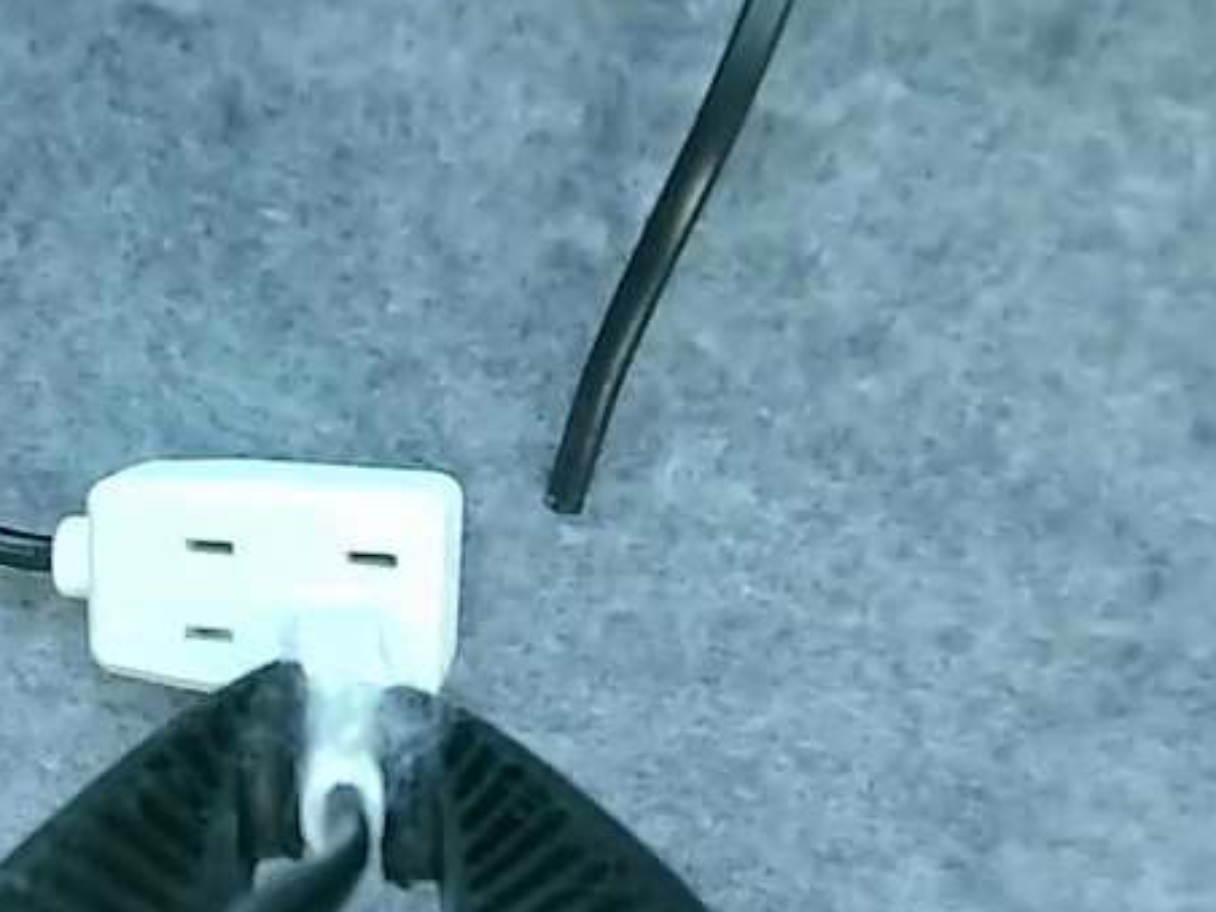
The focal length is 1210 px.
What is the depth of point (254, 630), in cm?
16.2
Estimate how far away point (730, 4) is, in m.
0.151
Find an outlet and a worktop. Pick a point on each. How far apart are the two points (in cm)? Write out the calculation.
Outlet: at (270, 560), depth ≈ 16.0 cm
Worktop: at (940, 170), depth ≈ 15.1 cm
Gap across the image ≈ 9.8 cm
Depth gap = 16.0 − 15.1 = 0.9 cm
Total distance = √(gap across the image² + depth gap²) = √(9.8² + 0.9²) = 9.8 cm
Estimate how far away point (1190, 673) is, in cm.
16.0
